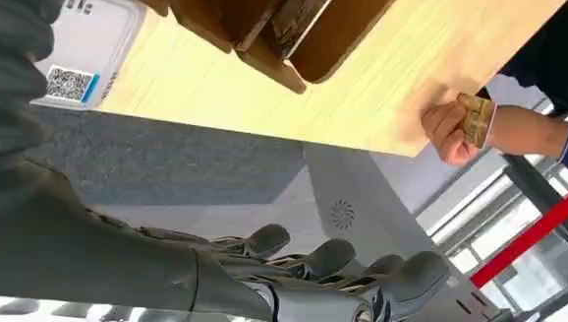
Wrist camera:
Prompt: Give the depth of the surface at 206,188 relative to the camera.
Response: 1.84 metres

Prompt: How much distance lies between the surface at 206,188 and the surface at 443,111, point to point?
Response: 1.43 metres

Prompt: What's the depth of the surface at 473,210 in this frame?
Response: 3.69 metres

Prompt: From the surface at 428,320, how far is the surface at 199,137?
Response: 0.97 metres

